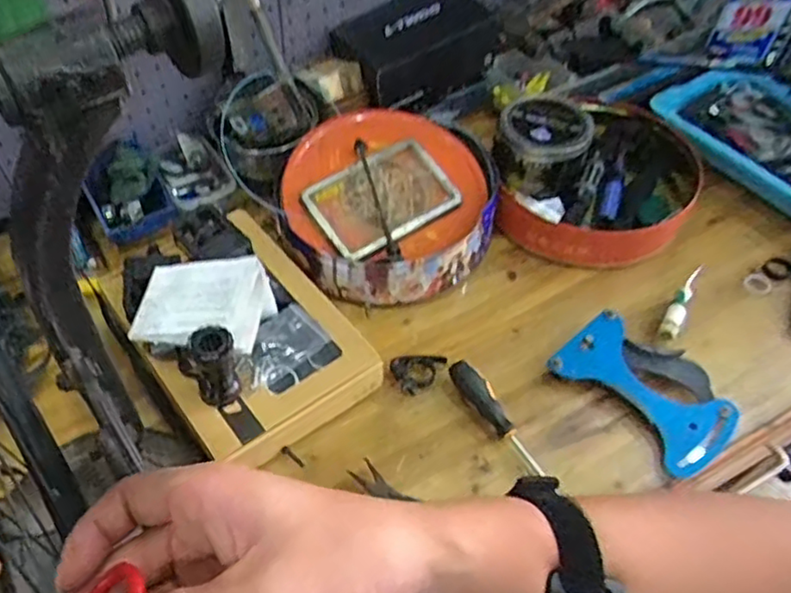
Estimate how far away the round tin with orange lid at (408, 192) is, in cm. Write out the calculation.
Endpoints: (279, 201), (497, 201)
True span ≈ 29.0 cm
Span in pixels = 497 − 279 = 218 px
Focal length ≈ 650 px
Distance = focal length × true span ÷ span in pixels = 650 × 29.0 ÷ 218 = 86.5 cm
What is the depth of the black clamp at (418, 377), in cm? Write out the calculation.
Endpoints: (388, 365), (446, 365)
True span ≈ 6.9 cm
Span in pixels = 446 − 388 = 58 px
Distance = focal length × true span ÷ span in pixels = 650 × 6.9 ÷ 58 = 77.3 cm
